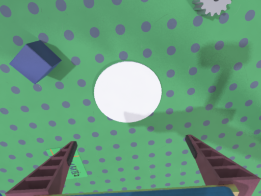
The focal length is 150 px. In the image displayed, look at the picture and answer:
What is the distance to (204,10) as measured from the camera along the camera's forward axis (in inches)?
6.58

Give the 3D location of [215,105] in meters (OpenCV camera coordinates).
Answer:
(0.138, 0.012, 0.247)

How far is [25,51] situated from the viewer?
16.6cm

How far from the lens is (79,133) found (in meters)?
0.261

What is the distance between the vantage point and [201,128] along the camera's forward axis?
0.878ft

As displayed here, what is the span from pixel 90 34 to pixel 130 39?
0.050 m

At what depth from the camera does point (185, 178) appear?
33.1 centimetres

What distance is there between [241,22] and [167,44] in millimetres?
95

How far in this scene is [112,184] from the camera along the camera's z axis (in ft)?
1.082

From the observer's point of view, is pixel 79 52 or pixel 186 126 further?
pixel 186 126

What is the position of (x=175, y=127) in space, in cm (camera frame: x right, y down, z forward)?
(7.8, 5.1, 26.4)

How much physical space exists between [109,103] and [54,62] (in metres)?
0.092

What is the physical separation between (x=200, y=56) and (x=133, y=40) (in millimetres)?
94

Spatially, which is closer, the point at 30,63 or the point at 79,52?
the point at 30,63

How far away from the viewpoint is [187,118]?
256 millimetres

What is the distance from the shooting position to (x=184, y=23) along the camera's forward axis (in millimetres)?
189

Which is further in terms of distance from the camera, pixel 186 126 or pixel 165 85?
pixel 186 126
